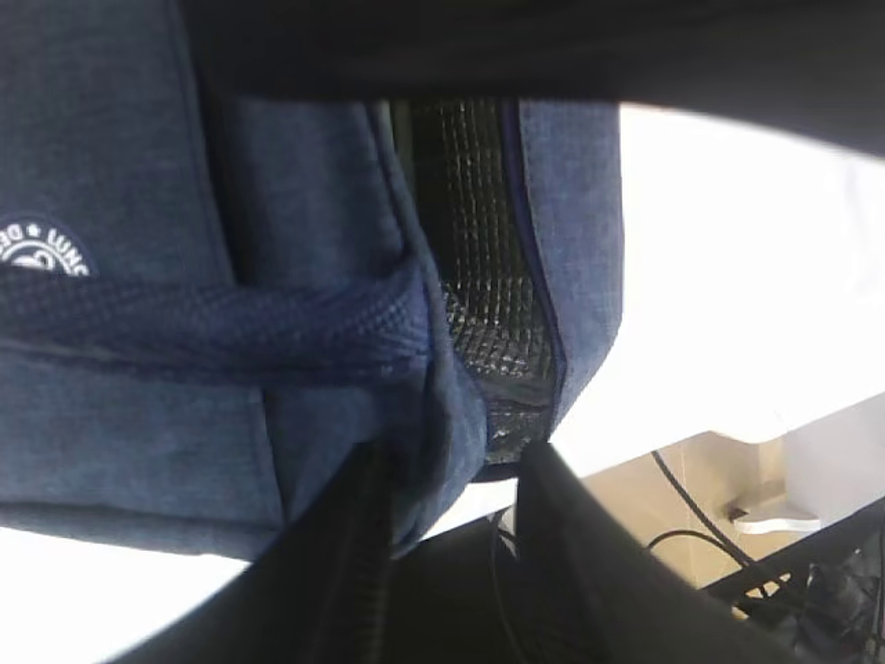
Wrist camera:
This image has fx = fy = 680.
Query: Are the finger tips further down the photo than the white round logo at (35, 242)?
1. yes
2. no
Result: 1
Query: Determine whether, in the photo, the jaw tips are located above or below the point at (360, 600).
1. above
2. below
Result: 1
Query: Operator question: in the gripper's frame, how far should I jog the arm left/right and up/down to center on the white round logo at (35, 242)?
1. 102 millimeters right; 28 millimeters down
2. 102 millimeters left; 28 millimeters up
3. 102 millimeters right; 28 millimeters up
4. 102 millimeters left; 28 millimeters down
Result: 2
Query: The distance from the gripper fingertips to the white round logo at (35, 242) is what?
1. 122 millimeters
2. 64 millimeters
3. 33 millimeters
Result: 1
